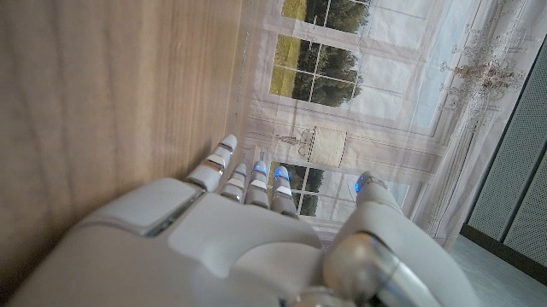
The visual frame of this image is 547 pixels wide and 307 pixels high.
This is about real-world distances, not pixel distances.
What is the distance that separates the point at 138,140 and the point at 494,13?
919 millimetres

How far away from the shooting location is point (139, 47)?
0.238 ft

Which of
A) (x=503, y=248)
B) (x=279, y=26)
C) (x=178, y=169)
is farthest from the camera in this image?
(x=503, y=248)

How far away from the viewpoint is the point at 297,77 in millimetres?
571

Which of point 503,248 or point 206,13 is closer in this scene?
point 206,13

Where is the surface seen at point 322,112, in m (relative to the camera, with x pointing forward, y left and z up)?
(0.597, -0.143, 0.138)

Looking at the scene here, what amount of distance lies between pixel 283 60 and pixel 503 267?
1.537m

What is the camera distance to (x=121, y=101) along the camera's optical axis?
6.8 centimetres

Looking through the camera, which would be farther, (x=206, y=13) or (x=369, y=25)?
(x=369, y=25)

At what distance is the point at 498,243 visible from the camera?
3.748ft

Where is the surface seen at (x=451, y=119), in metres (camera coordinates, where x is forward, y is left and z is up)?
(0.620, -0.570, 0.123)

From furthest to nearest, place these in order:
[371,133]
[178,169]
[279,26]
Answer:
[371,133]
[279,26]
[178,169]

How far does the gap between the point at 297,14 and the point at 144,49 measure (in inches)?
22.79

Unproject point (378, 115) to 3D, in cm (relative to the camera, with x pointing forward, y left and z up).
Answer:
(60.8, -32.3, 13.3)

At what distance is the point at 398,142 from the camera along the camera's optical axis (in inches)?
24.96

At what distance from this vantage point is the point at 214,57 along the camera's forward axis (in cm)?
16.4

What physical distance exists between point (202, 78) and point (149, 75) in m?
0.068

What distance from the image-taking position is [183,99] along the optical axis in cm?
11.8

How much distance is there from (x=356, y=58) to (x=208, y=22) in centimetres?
54.9

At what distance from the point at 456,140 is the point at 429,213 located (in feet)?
0.838

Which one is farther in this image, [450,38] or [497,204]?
[497,204]

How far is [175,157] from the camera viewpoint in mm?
120

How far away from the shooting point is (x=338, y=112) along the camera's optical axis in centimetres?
60.0
